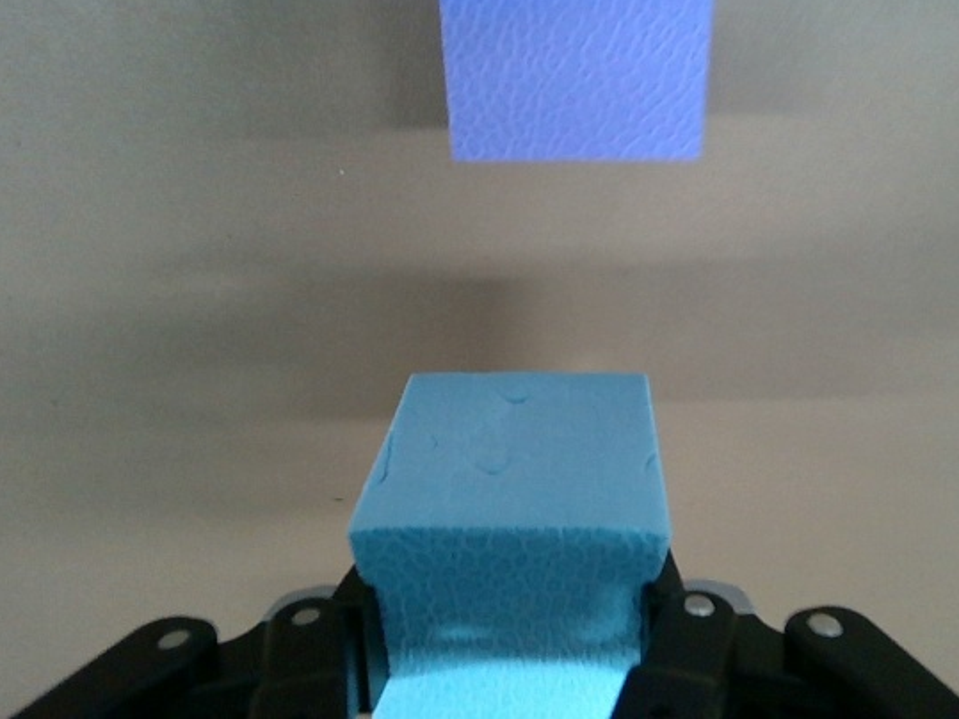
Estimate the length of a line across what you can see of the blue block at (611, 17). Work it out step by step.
Actual size ≈ 5.8 cm
Edge pixels: (442, 17), (710, 17)
Size in the image = 710 - 442 = 268 px
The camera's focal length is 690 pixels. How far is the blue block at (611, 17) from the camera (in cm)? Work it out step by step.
Depth = focal length * actual size / size in the image = 690 * 5.8 / 268 = 14.9 cm
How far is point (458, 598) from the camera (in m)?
0.12
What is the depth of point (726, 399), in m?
0.28
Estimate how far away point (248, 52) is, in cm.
21.1
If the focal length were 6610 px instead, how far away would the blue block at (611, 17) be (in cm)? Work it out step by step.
Depth = focal length * actual size / size in the image = 6610 * 5.8 / 268 = 143.1 cm
